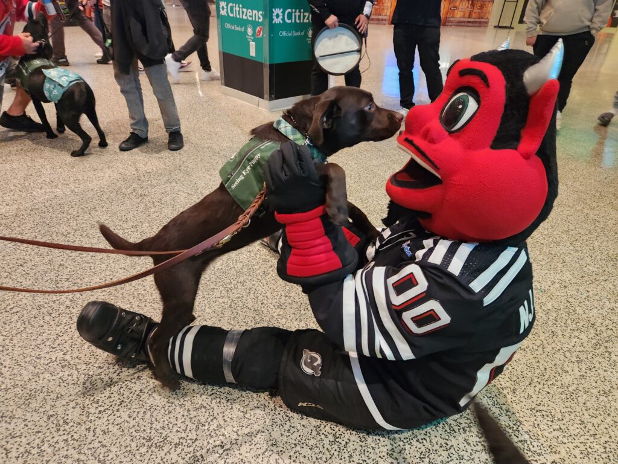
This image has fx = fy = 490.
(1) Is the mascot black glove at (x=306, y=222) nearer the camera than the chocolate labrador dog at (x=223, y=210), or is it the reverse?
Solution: It looks like the mascot black glove is nearer.
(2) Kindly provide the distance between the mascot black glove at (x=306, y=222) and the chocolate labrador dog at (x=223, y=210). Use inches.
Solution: It comes to 16.9 inches.
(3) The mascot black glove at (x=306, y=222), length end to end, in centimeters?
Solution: It's about 29.6 centimeters long.
